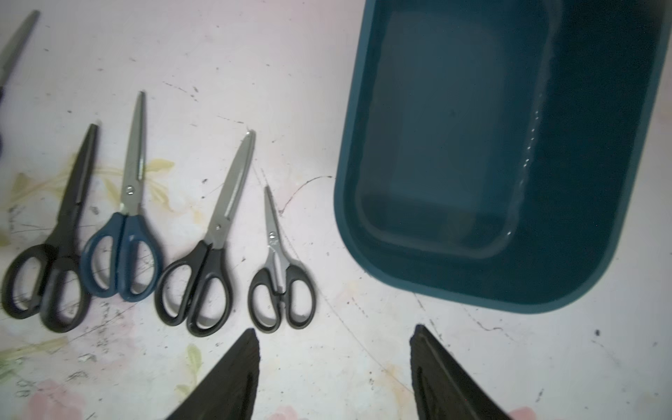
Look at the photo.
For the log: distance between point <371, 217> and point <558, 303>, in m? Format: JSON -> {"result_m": 0.130}
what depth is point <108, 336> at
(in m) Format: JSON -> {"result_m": 0.218}
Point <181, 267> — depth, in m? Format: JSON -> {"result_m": 0.215}
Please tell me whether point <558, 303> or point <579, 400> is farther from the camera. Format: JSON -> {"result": "point <579, 400>"}
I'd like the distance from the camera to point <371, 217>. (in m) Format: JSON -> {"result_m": 0.204}
